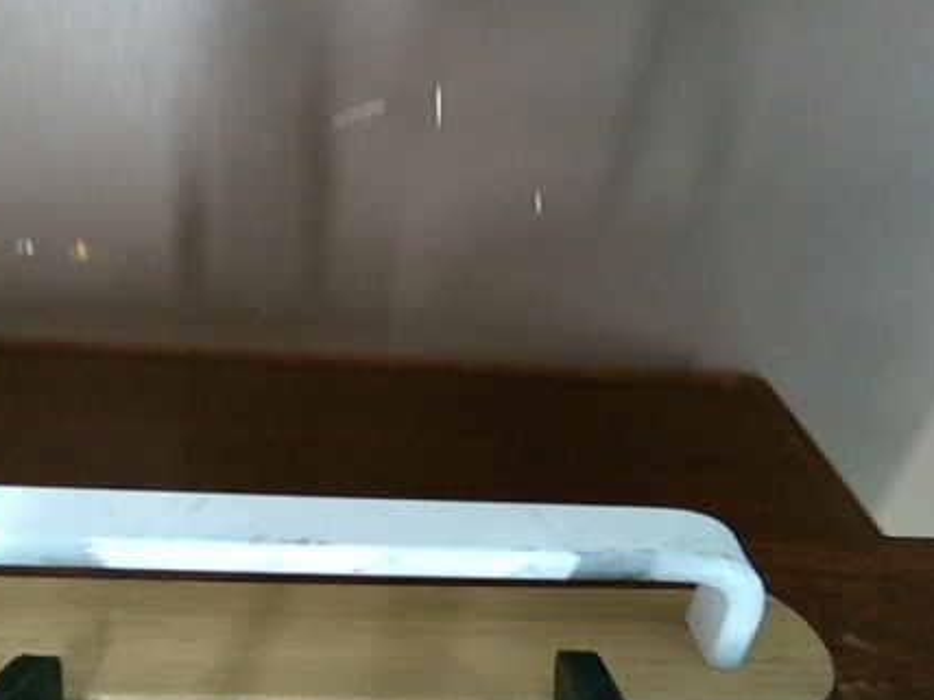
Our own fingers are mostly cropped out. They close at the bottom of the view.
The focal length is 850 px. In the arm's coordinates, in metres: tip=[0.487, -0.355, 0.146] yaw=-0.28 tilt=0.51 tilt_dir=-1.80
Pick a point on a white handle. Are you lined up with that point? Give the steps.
White handle: pixel (304, 535)
Spot straight below the gripper: (307, 667)
Error right in the image ≈ 0.001 m
Error up in the image ≈ 0.033 m
Image right, in the arm's axes = (cos(yaw), sin(yaw)) = (cos(-0.28), sin(-0.28)) = (0.961, -0.276)
Image up, in the arm's axes = (-sin(yaw), cos(yaw)) = (0.276, 0.961)
Move = error right × image right + error up × image up = 0.001 × (0.961, -0.276) + 0.033 × (0.276, 0.961) = (0.010, 0.031) m
New position = tip + move = (0.487, -0.355) + (0.010, 0.031) = (0.497, -0.324) m
Length of the move = √(0.010² + 0.031²) = 0.033 m
Lined up (within 0.02 m)? 0.033 ≥ 0.02, so no
